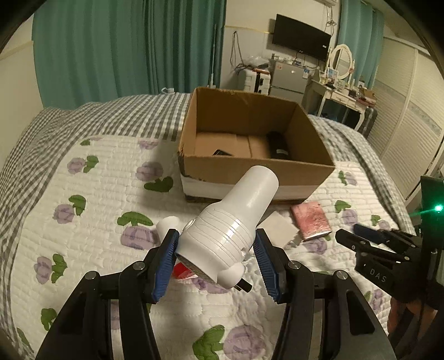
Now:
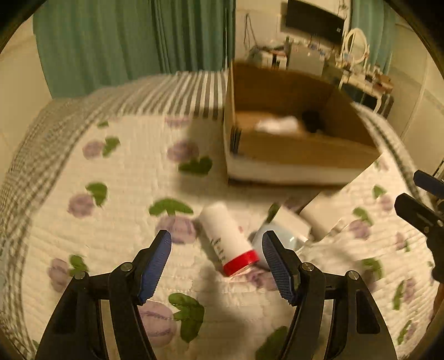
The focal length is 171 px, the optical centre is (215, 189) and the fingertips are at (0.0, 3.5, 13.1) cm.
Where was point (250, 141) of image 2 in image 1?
[194, 165]
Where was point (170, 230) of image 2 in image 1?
[133, 238]
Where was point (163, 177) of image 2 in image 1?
[131, 193]
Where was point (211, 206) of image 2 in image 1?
[166, 220]
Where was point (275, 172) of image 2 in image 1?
[223, 191]
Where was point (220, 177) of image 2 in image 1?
[179, 194]
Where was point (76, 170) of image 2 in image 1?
[61, 182]
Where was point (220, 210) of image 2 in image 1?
[173, 223]
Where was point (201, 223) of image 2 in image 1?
[158, 233]
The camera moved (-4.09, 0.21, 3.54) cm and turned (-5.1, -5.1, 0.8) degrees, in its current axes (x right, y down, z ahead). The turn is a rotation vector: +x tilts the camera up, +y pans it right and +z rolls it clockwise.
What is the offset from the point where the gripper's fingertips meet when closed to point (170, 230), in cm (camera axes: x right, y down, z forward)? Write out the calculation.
Match in image 1: (133, 238)
Lens distortion: too large to triangulate
Depth by eye ≈ 18.3 cm
Right of the camera ≈ -5.0 cm
Down from the camera ≈ 4.6 cm
Offset = (right, down, depth) - fingertips = (-5.0, 4.6, 18.3) - (0.0, 3.5, 13.1) = (-5.0, 1.1, 5.2) cm
Is that point where the fingertips would close? no
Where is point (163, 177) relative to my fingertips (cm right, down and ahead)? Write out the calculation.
Match in image 1: (131, 193)
Lens distortion: too large to triangulate
Depth by eye ≈ 22.6 cm
Right of the camera ≈ -7.1 cm
Down from the camera ≈ -1.6 cm
Offset = (right, down, depth) - fingertips = (-7.1, -1.6, 22.6) - (0.0, 3.5, 13.1) = (-7.1, -5.1, 9.5) cm
Is that point where the fingertips would close? no
